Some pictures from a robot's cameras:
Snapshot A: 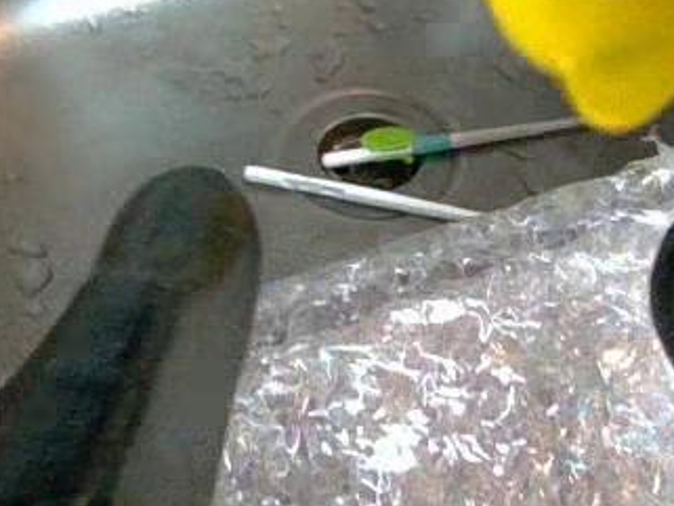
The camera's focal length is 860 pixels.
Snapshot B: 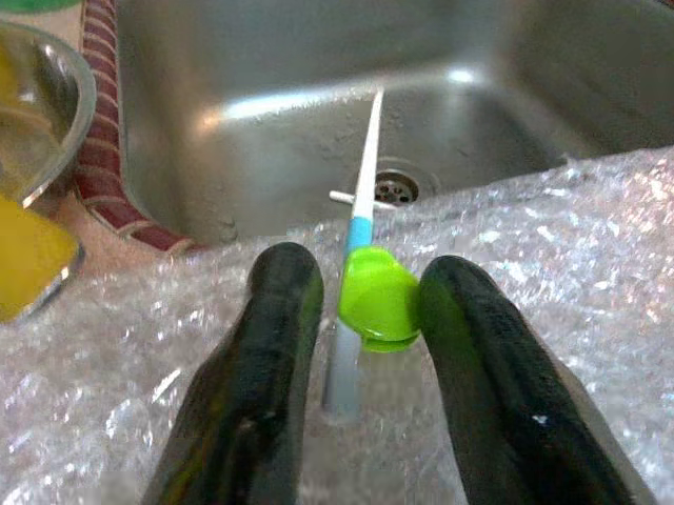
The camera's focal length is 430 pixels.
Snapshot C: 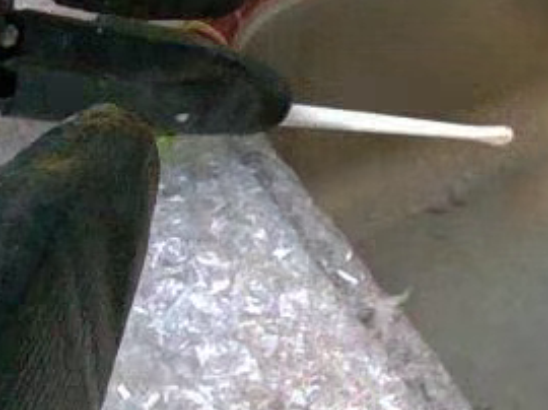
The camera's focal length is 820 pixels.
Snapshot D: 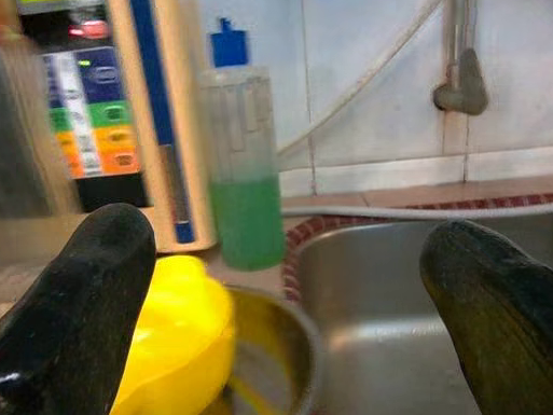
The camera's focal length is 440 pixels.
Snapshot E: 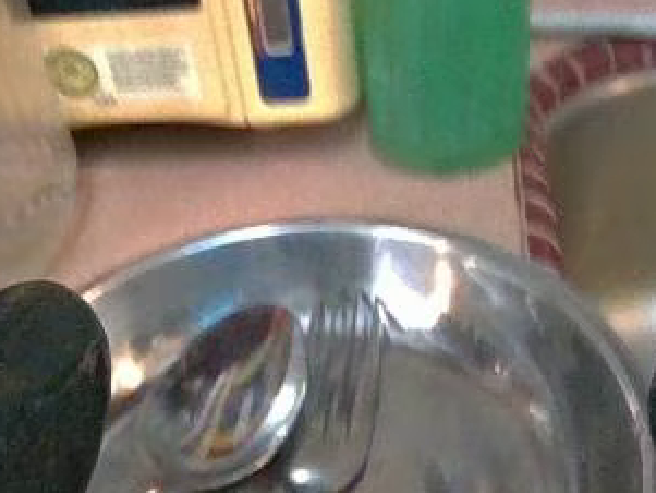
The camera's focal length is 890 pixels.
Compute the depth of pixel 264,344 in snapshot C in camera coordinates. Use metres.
0.180m
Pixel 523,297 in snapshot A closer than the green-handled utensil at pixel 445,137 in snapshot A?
yes
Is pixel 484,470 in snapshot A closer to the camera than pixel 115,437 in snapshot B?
no
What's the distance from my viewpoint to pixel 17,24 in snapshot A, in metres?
0.403m
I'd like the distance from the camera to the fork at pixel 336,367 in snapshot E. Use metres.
0.227m
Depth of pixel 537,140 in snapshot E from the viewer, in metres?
0.348m
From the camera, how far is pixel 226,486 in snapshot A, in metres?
0.118m
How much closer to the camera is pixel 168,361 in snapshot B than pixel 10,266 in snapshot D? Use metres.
0.204m
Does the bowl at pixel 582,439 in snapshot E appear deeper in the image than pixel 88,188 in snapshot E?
no
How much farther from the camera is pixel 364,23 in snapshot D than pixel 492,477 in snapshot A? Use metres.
0.375m
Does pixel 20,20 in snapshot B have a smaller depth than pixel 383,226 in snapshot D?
yes
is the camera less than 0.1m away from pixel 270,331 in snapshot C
no
